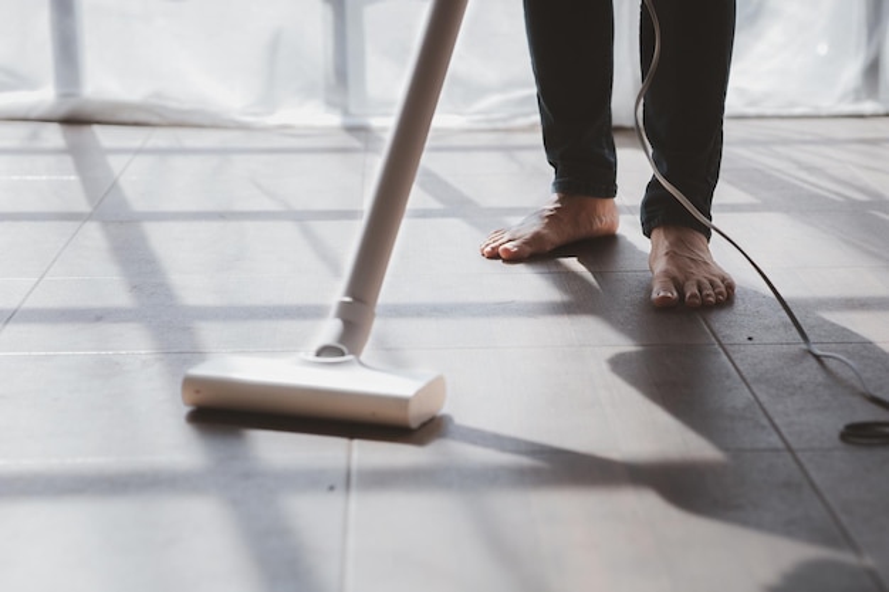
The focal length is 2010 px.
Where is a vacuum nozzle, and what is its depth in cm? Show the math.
Location: (315, 389)
Edges: (182, 381), (443, 398)
Size in pixels = √((443 - 182)² + (398 - 381)²) = 262 px
Actual size ≈ 25.0 cm
Distance from the camera = focal length · actual size / size in pixels = 2010 · 25.0 / 262 = 191.8 cm
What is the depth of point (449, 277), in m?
2.384
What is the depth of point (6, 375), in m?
2.052
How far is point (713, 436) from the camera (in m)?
1.900
